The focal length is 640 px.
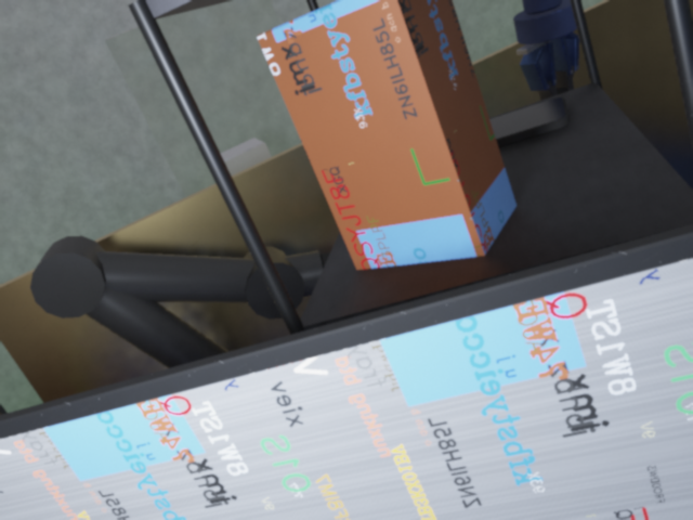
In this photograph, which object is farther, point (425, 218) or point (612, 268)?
point (425, 218)

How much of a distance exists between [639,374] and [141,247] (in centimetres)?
80.7

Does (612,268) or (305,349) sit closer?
(612,268)

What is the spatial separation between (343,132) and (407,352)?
0.562 feet

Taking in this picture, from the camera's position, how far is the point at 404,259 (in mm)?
405

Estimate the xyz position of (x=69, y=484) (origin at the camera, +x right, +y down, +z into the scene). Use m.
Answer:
(-0.135, 0.110, 0.312)

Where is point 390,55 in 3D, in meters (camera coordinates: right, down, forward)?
(0.023, -0.108, 0.338)

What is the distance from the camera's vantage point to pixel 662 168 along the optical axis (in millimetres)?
388

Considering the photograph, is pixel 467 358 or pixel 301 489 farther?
pixel 301 489

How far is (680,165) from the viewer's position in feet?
3.897

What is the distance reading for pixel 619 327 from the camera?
232 mm

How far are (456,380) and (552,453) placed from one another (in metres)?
0.052

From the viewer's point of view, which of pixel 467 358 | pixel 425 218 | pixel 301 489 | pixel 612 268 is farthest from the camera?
pixel 425 218

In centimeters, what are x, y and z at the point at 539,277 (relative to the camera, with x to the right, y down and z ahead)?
(6.9, 0.6, 22.9)

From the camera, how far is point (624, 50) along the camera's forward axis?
1.091 metres

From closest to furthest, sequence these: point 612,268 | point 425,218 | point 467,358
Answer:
point 612,268, point 467,358, point 425,218

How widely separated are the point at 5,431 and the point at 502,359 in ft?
0.765

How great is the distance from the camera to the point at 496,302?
236 millimetres

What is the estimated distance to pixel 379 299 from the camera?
1.238 feet

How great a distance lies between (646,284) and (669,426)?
0.209 ft

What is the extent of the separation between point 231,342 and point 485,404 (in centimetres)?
79.6

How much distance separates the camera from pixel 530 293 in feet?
0.761

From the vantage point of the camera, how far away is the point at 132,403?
283 mm
